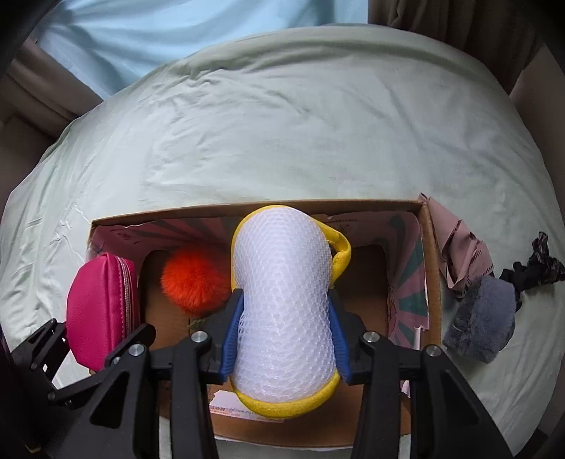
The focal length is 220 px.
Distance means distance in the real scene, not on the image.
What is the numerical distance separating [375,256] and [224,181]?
0.635 ft

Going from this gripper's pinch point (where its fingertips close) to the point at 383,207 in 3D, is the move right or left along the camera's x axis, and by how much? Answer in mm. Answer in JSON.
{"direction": "right", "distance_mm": 64}

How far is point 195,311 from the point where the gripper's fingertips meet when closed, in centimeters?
9.5

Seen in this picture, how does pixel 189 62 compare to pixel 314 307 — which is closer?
pixel 314 307

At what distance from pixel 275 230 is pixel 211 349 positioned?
0.216 feet

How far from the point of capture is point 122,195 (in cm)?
29.6

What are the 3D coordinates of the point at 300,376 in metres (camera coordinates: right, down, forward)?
(0.007, 0.054, 0.072)

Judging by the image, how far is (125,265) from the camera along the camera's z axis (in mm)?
148

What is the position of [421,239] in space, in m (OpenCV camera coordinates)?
(0.089, 0.001, 0.118)

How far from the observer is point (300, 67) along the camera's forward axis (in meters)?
0.292

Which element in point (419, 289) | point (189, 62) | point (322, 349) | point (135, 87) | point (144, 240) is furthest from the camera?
point (135, 87)

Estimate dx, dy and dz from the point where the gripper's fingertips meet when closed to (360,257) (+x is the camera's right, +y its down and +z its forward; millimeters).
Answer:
(73, -18, 67)

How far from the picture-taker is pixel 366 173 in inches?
8.77

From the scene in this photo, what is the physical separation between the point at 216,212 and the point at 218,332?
0.300 ft

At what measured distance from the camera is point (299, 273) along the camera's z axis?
100 mm

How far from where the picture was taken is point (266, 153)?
0.835 feet

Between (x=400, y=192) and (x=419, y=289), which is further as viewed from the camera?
(x=400, y=192)

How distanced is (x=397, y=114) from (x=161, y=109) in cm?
43.8

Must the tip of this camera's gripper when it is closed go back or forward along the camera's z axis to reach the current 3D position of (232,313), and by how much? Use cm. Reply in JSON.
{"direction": "back", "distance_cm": 3.7}

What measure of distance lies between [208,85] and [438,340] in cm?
48.4

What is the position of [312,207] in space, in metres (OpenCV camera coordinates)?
(0.019, -0.020, 0.137)

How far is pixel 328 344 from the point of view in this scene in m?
0.085

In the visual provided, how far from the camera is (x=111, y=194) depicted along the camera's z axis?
30.5 cm

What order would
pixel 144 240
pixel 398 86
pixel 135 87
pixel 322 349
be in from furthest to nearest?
pixel 135 87, pixel 398 86, pixel 144 240, pixel 322 349

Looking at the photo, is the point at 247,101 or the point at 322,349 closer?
the point at 322,349

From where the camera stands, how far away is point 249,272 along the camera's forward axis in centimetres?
10.6

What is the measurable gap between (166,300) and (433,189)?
34.0 centimetres
